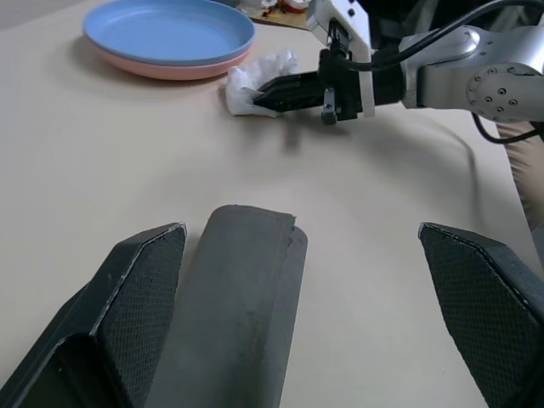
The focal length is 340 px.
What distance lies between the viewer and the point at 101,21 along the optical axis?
37.6 centimetres

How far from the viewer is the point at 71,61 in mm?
350

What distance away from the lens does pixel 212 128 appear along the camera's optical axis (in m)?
0.299

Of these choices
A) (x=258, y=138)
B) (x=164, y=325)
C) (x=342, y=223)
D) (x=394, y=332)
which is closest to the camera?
(x=164, y=325)

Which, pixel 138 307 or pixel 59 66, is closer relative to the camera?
pixel 138 307

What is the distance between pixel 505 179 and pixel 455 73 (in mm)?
118

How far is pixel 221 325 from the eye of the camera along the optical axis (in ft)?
0.466

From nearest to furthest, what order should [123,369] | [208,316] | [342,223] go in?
[123,369], [208,316], [342,223]

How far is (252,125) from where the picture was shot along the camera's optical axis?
1.019ft

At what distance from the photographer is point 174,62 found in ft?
1.044

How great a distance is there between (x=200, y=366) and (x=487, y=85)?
275 millimetres

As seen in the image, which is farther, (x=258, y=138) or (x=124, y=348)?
(x=258, y=138)

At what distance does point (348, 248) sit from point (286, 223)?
6.2cm

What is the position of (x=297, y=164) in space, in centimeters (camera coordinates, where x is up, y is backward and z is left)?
(3.5, -27.8, -2.1)

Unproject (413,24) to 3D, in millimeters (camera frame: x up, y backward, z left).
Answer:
(514, -922, -397)

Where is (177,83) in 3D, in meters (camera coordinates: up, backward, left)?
(0.128, -0.344, 0.099)

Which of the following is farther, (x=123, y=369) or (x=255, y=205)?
(x=255, y=205)

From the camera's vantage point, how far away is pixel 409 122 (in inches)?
13.75

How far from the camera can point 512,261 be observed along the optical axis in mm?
68

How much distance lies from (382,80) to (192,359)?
256 mm

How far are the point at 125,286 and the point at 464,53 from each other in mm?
292

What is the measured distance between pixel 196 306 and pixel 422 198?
0.204 m

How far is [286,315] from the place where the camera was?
0.157m
